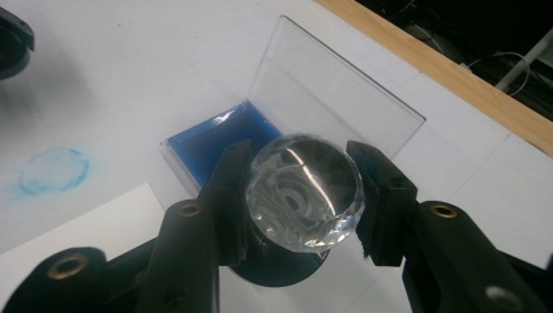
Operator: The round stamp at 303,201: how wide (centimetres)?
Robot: 3.5 centimetres
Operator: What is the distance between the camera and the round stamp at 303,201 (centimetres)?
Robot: 8.5 centimetres
